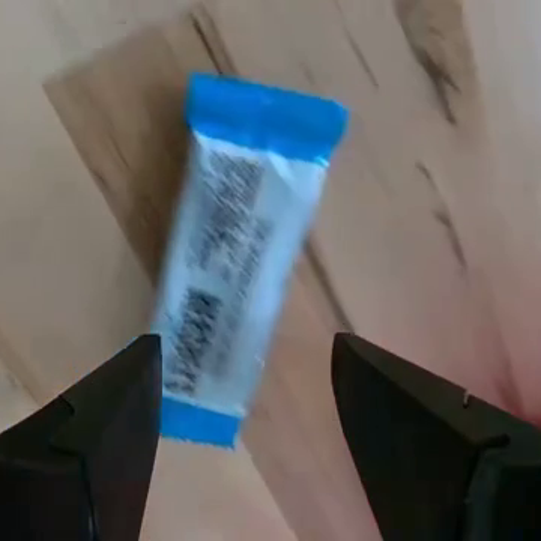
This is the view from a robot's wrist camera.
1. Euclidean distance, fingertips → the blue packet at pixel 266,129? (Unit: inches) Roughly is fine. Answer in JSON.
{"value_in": 2}
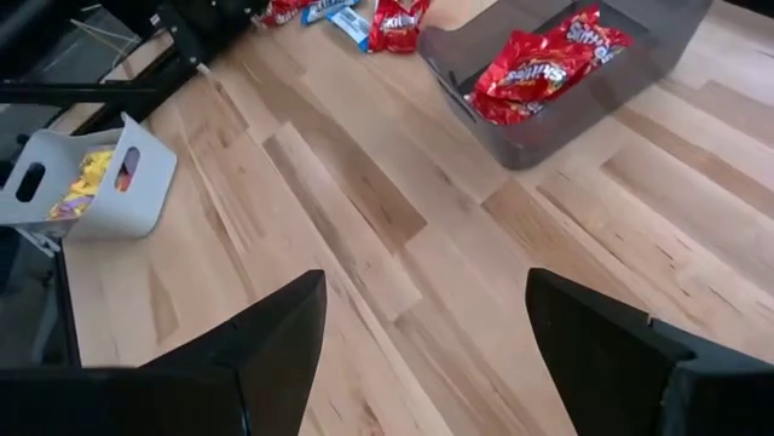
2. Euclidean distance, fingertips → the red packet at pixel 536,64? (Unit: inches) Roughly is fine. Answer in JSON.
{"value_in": 12}
